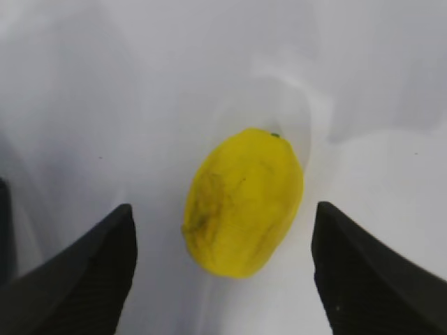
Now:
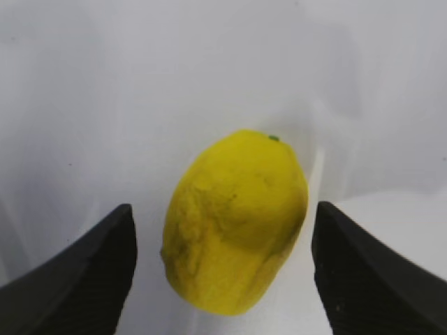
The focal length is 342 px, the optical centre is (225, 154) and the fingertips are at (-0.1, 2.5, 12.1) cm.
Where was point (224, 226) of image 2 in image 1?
[236, 202]
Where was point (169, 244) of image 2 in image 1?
[189, 219]
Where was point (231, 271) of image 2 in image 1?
[241, 238]
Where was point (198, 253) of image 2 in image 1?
[214, 225]
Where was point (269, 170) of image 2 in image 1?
[272, 160]
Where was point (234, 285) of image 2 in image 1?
[243, 251]
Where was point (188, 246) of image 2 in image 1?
[205, 219]
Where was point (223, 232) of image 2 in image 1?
[234, 208]
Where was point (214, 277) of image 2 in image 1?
[227, 243]
